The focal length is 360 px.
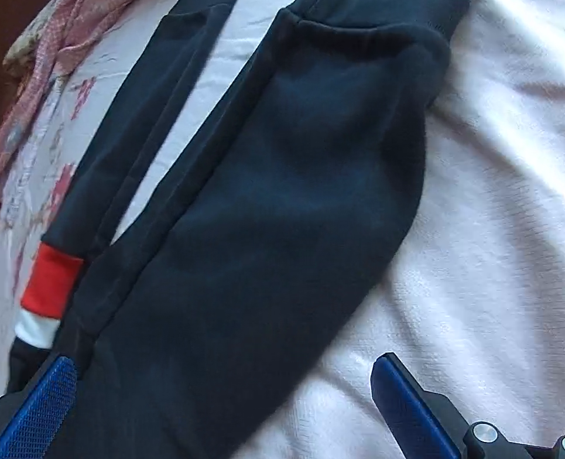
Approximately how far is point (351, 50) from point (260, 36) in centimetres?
10.2

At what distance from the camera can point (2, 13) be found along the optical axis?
44.30 inches

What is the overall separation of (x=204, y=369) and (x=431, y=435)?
0.122m

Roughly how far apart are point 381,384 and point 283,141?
0.122 meters

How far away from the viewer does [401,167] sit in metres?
0.126

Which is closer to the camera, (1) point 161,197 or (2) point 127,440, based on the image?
(2) point 127,440

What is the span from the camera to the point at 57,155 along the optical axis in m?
0.562

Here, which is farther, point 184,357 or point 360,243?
point 184,357

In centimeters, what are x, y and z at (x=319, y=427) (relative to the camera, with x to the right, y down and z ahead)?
(1.7, 7.8, 12.9)

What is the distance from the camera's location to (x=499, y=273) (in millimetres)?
111

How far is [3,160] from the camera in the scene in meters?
0.907

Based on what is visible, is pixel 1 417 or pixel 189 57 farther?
pixel 189 57

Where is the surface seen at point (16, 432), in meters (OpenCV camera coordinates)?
(-0.060, 0.046, 0.056)

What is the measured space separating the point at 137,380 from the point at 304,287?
0.128 metres

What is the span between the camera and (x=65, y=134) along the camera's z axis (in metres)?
0.565

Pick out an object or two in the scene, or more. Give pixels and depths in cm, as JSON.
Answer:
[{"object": "bed", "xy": [518, 246], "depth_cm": 10.9}]

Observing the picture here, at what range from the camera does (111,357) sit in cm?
21.6

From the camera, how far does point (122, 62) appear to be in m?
0.446
